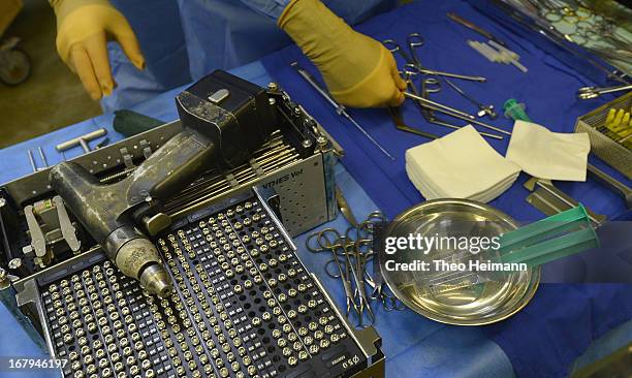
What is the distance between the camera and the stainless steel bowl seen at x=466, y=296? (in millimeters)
approx. 714 millimeters
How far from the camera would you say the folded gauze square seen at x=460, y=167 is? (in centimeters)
approx. 82.8 centimeters
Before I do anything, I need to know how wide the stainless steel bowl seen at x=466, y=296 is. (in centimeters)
approx. 14.2 centimeters
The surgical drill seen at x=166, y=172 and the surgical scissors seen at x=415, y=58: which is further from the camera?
the surgical scissors
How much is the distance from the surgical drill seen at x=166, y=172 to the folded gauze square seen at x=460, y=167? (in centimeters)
approx. 31.9 centimeters
